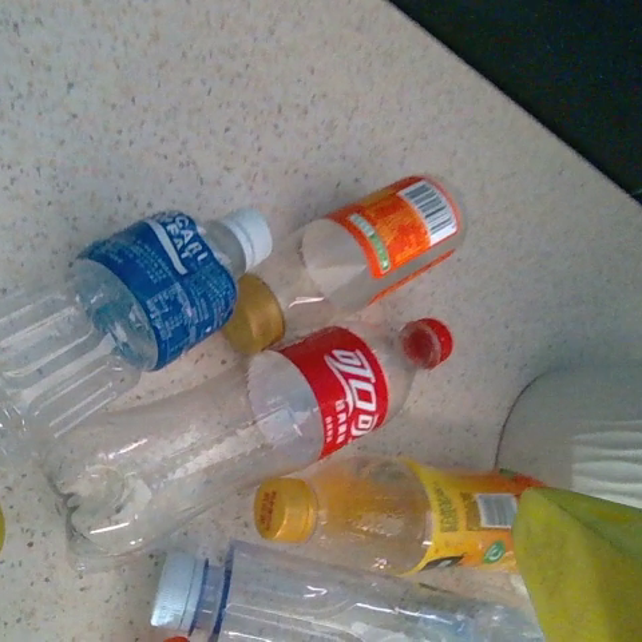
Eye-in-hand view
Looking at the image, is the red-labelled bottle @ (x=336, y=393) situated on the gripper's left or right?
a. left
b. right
b
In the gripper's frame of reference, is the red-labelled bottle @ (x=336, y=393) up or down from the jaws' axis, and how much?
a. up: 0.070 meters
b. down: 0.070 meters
b
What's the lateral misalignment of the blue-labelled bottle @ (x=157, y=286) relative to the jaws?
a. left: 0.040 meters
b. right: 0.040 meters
a
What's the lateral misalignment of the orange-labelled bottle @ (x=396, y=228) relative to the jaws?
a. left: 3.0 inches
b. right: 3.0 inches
b
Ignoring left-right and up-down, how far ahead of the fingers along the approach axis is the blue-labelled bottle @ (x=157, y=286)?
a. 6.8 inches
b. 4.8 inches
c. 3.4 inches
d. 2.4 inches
b
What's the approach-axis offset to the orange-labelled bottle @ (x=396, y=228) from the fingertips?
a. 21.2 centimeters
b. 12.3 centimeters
a
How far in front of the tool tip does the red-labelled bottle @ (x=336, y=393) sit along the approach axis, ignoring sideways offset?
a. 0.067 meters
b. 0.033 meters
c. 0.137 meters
c
